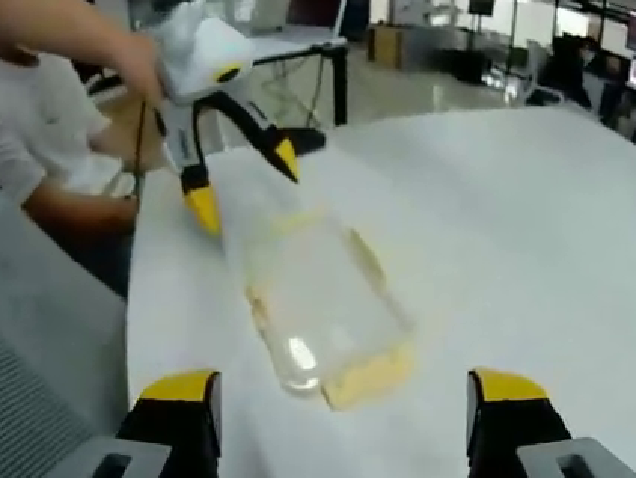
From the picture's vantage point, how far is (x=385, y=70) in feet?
13.596

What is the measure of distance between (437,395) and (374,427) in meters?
0.049

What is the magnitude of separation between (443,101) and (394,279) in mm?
3352

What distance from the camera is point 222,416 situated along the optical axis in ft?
0.608

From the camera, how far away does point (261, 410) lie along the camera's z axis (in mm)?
190

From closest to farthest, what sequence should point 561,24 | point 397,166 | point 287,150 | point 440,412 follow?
point 440,412 → point 287,150 → point 397,166 → point 561,24

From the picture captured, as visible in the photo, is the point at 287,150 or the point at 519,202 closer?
the point at 287,150

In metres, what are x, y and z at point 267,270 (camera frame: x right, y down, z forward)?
(-0.047, 0.029, 0.290)

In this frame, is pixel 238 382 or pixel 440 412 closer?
pixel 440 412

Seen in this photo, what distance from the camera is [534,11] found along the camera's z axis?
9.936 ft

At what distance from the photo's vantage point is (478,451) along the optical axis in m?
0.063

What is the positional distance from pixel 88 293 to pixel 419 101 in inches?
132.55

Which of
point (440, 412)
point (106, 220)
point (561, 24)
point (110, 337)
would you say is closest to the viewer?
point (440, 412)

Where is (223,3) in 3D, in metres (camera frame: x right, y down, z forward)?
(-1.610, -3.742, 3.937)

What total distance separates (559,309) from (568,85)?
2601mm

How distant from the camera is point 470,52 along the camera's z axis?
3.759 meters

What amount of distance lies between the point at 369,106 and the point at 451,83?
5.812ft

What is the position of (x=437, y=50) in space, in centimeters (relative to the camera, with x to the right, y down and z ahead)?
(174.2, -279.4, 387.5)

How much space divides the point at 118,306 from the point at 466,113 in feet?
2.406

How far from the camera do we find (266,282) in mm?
279

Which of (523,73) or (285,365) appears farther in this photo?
(523,73)

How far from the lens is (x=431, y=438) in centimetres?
16.6

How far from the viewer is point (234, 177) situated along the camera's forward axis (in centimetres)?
43.1
